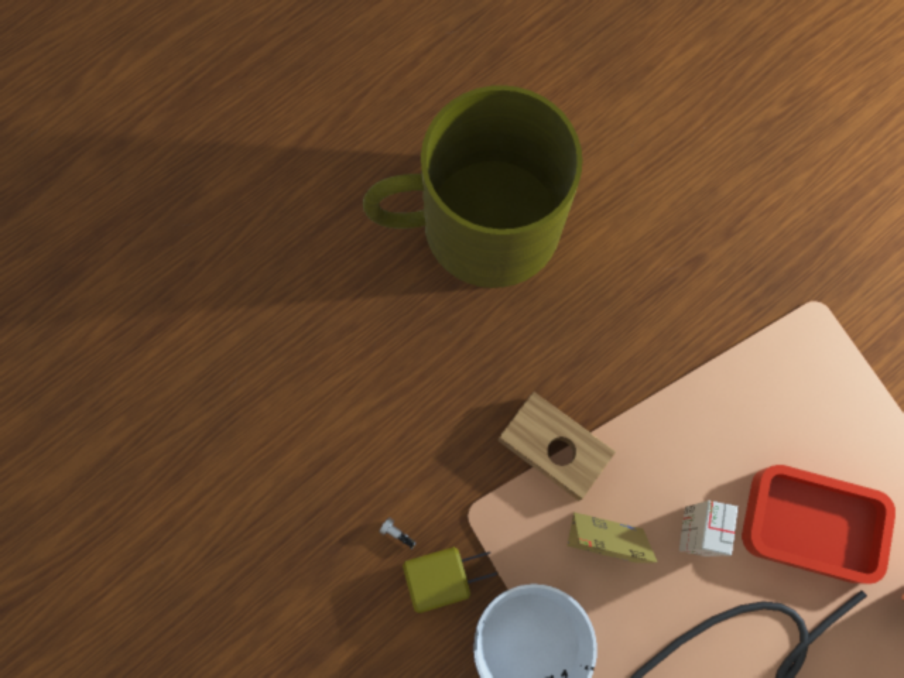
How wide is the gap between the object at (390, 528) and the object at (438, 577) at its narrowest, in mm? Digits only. 6
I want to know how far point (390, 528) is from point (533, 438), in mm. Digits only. 102
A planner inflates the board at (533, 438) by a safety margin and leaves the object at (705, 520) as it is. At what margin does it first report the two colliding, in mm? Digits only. 54
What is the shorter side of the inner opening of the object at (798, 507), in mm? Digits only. 45
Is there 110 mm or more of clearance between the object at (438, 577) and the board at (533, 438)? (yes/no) No.
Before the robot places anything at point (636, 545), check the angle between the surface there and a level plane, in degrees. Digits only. 69
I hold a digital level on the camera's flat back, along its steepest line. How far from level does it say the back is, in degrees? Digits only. 14
